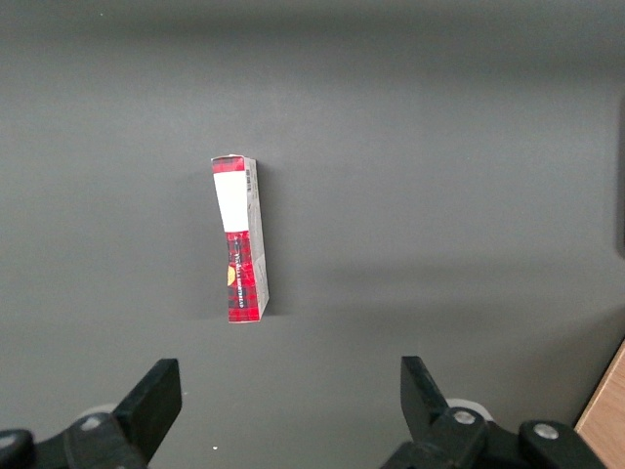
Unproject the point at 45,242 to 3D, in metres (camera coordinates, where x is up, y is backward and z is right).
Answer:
(-0.005, -0.535, -0.384)

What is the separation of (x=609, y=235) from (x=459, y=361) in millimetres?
278

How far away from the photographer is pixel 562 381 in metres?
0.581

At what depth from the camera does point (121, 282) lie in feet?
1.792

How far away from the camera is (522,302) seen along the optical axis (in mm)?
552

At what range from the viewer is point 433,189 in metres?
0.522

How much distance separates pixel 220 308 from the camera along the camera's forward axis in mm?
563

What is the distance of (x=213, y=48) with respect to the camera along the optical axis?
491 mm

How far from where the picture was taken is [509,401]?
0.589 m

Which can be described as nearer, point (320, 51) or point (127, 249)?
point (320, 51)

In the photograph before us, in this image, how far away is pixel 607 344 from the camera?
1.859 ft

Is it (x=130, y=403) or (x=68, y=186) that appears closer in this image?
(x=130, y=403)

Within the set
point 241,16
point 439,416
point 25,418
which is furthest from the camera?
point 25,418

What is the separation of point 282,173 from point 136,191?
0.205 metres

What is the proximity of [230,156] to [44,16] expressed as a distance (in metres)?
0.294

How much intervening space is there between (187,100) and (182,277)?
0.806 ft

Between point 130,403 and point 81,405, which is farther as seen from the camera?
point 81,405

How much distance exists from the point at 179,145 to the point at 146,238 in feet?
0.459

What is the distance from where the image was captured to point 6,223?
51.1cm

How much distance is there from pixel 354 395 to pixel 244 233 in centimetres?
30.9

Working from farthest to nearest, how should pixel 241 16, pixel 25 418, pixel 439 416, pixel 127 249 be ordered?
pixel 25 418, pixel 127 249, pixel 241 16, pixel 439 416

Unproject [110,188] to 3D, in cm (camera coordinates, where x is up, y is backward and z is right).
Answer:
(7.1, -52.1, -28.3)

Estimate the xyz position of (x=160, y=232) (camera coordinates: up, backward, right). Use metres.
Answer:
(0.011, -0.533, -0.218)
